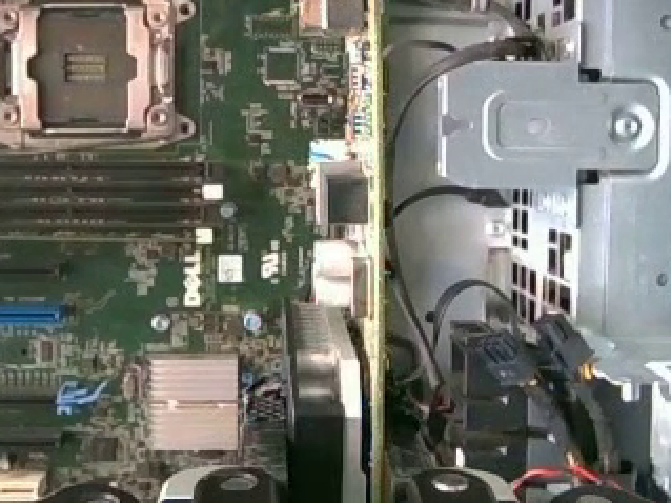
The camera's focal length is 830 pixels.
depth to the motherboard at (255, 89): 38.7 cm
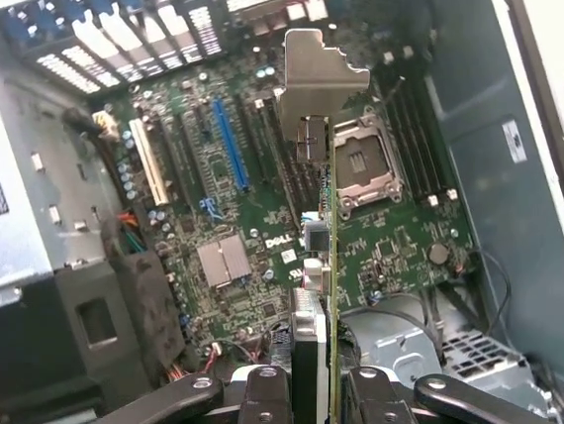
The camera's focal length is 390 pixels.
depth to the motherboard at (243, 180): 38.6 cm
